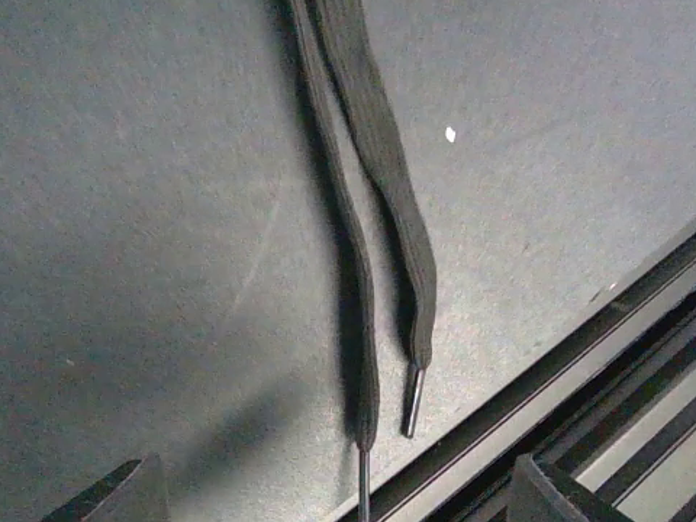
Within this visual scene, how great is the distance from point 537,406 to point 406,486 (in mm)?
49

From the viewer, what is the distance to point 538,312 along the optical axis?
164 millimetres

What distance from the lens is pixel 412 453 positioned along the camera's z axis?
0.149 metres

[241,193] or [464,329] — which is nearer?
[241,193]

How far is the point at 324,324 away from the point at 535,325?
0.065m

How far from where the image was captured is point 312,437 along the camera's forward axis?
0.136 m

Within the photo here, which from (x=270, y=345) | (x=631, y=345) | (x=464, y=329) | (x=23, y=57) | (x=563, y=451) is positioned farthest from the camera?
(x=631, y=345)

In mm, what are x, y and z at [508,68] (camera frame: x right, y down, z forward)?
(44, -52, 159)

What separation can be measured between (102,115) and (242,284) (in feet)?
0.151

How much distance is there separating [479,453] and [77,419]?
10.7 cm

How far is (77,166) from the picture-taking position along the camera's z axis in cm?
11.6

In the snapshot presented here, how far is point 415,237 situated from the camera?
0.475 ft

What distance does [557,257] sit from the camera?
0.547 feet

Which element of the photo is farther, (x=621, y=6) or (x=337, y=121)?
(x=621, y=6)

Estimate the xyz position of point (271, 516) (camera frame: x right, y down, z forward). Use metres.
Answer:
(-0.018, 0.061, 0.132)

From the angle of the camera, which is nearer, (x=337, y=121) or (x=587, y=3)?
(x=337, y=121)

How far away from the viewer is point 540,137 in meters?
0.163

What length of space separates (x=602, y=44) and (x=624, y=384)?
107 mm

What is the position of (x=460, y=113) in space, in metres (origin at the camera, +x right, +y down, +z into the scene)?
(0.029, -0.038, 0.152)

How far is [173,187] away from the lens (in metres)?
0.123

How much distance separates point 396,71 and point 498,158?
0.037 metres

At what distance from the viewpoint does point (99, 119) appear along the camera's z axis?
4.61 inches

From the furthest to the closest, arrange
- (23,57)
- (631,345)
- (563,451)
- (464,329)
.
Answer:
(631,345) > (563,451) > (464,329) > (23,57)
